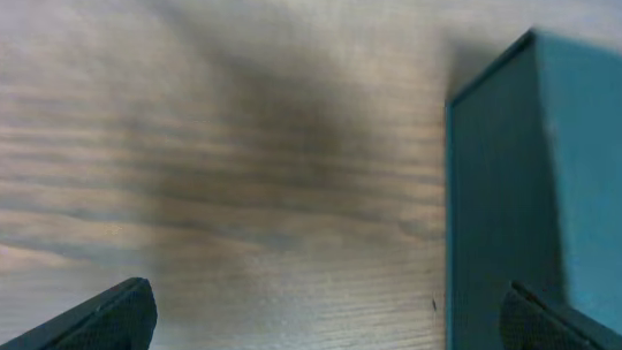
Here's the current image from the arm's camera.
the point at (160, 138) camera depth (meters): 0.204
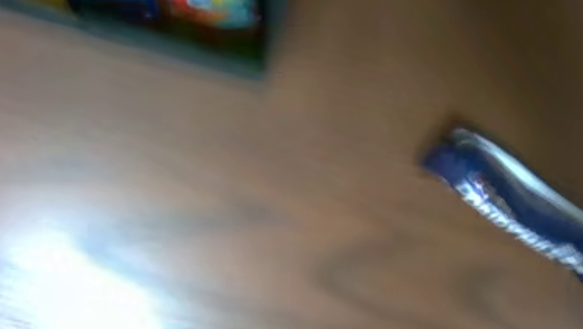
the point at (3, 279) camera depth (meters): 0.288
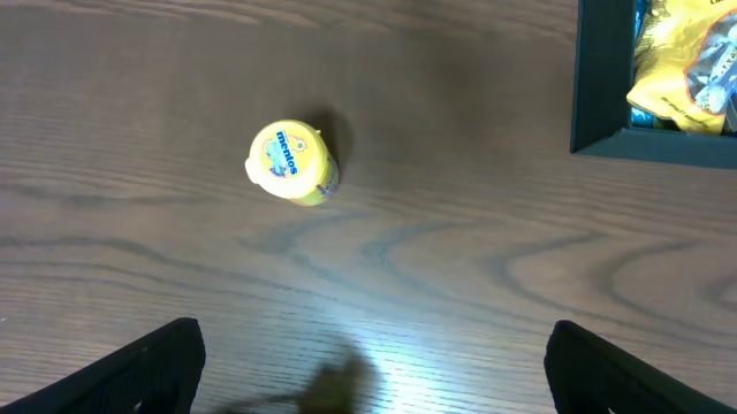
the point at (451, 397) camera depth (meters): 0.331
